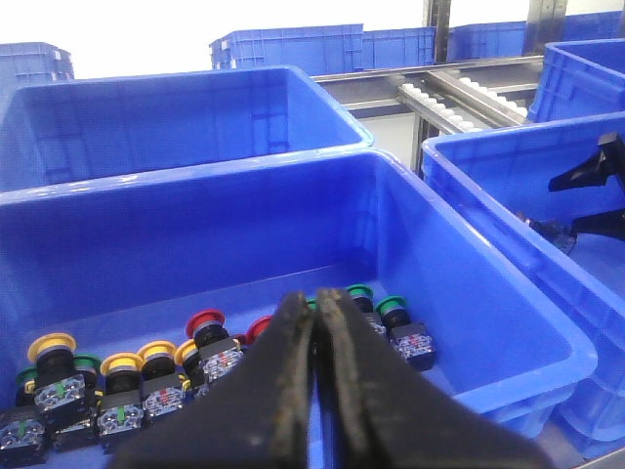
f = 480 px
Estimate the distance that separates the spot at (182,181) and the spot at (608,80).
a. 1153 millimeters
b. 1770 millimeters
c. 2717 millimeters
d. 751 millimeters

d.

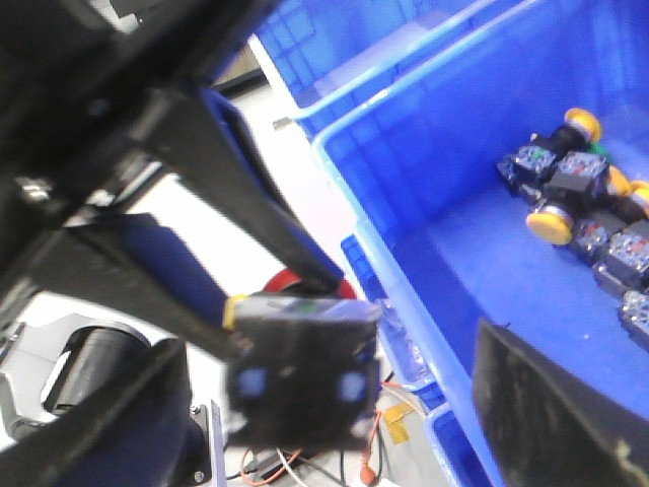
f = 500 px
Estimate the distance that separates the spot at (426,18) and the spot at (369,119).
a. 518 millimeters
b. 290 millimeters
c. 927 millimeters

a.

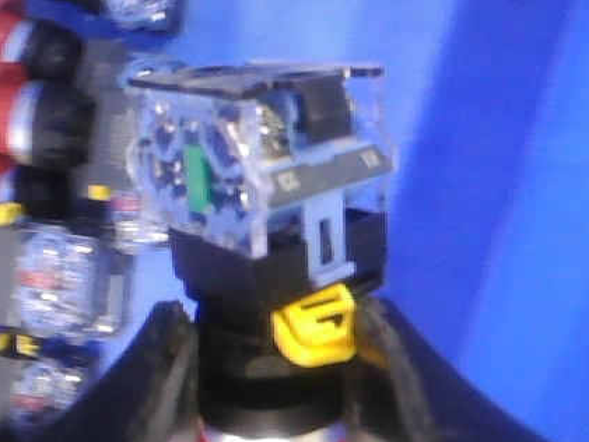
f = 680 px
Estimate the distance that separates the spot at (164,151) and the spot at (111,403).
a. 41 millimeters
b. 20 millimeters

a.

